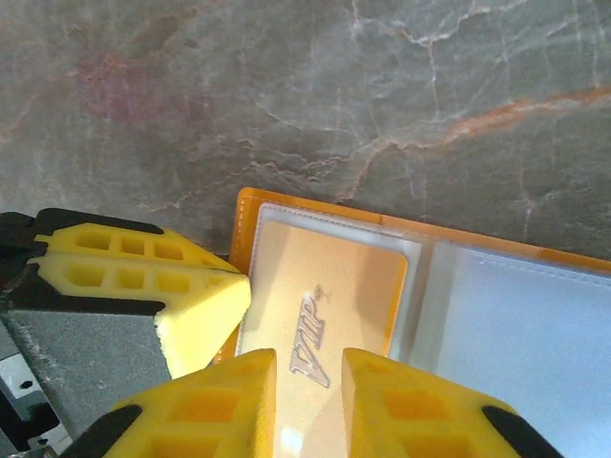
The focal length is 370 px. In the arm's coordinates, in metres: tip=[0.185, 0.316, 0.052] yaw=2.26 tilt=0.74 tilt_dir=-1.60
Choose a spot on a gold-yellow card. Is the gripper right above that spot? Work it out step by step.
Gold-yellow card: at (327, 291)
Spot straight below the gripper: (362, 338)
Error right in the image ≈ -0.013 m
Error up in the image ≈ 0.013 m
Image right, in the arm's axes = (cos(yaw), sin(yaw)) = (cos(2.26), sin(2.26)) = (-0.636, 0.772)
Image up, in the arm's axes = (-sin(yaw), cos(yaw)) = (-0.772, -0.636)
Move = error right · image right + error up · image up = -0.013 · (-0.636, 0.772) + 0.013 · (-0.772, -0.636) = (-0.002, -0.018) m
New position = tip + move = (0.185, 0.316) + (-0.002, -0.018) = (0.183, 0.298) m
Length of the move = √((-0.002)² + (-0.018)²) = 0.018 m
Lined up (within 0.02 m)? 0.018 < 0.02, so yes
